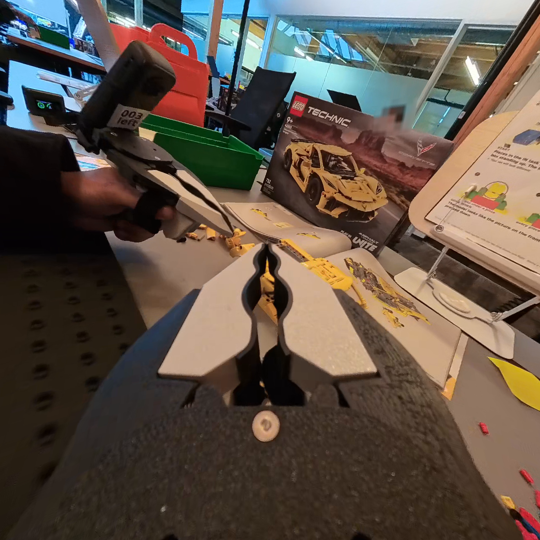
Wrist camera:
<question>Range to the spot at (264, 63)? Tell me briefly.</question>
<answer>Estimated at 499.3 centimeters.</answer>
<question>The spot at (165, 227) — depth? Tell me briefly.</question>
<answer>About 25.2 centimeters from the camera.</answer>
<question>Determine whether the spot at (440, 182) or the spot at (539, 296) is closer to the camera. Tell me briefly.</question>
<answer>The spot at (539, 296), by the look of it.</answer>
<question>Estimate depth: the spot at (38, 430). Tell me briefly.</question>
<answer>13.1 centimeters or so.</answer>
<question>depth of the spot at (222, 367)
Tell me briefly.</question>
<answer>Approximately 6.6 centimeters.</answer>
